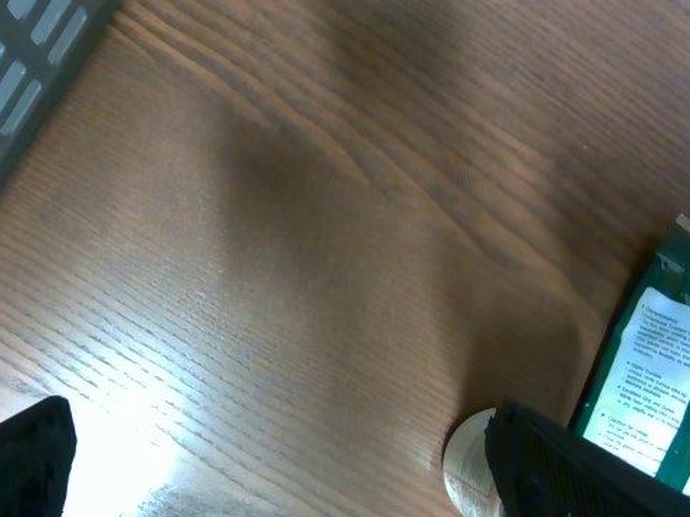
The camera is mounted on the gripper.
Question: In which direction and by how much should the end effector translate sideways to align with the green pack? Use a full sentence.
Answer: With respect to the gripper tips, the lateral displacement of the green pack is 21.7 cm to the right.

Question: In the approach direction, what's the distance between the fingertips and the green pack? Use a full sentence.
Answer: Looking down the gripper's axis, the fingertips are behind the green pack by 12.9 cm.

